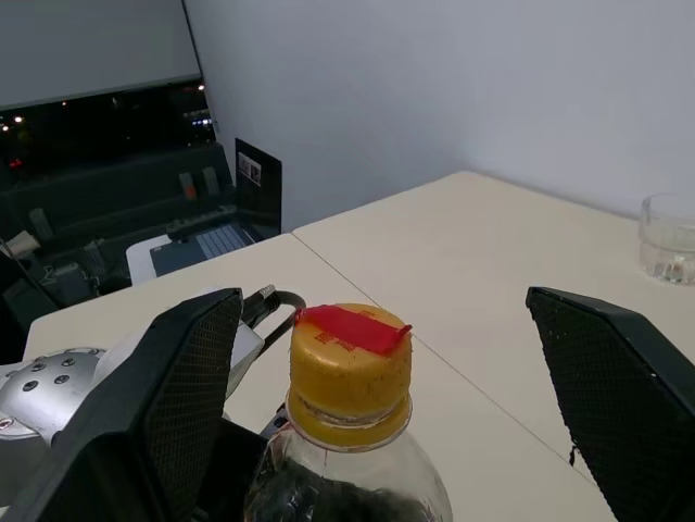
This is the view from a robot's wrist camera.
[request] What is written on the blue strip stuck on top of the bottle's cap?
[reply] The strip is red, not blue.
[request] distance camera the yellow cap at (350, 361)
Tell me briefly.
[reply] Approximately 8.3 cm.
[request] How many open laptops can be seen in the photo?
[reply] There is one open laptop.
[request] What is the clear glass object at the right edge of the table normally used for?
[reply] Holding drinks.
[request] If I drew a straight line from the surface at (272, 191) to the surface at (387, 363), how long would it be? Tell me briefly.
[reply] Roughly 82.6 cm in a straight line.
